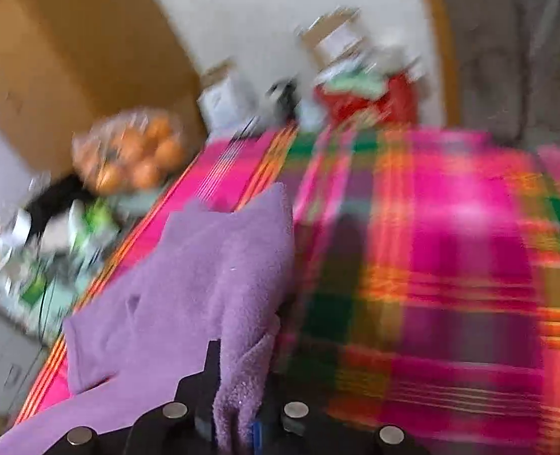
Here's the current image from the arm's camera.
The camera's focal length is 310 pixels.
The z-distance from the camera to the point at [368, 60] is 792 millimetres.
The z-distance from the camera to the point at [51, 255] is 640 millimetres.
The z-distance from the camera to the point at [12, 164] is 1079 millimetres.
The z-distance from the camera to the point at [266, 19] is 969 millimetres.
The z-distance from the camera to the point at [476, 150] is 260 millimetres.
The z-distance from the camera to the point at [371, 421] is 134 millimetres.
